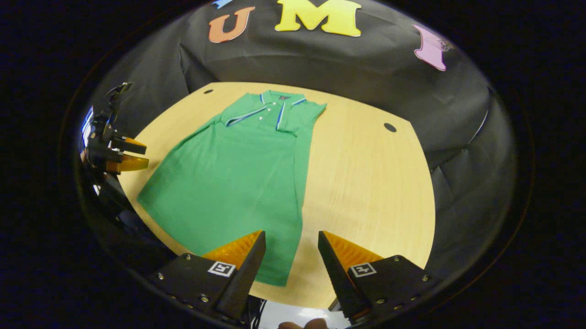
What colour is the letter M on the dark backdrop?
Yellow

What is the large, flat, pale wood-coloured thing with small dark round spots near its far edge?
A table

Can you tell how far pixel (392, 254) is from the camera?
~182 mm.

If I'm looking through this camera, how far away is the shirt at pixel (238, 173)?
~288 mm.

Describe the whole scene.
A green polo garment is spread out on a light wooden table, with dark sheeting around it and colourful letters on the sheeting at the back. Two black gripper fingers with orange parts reach in from the bottom of the view. Another black and orange device is at the left edge of the table.

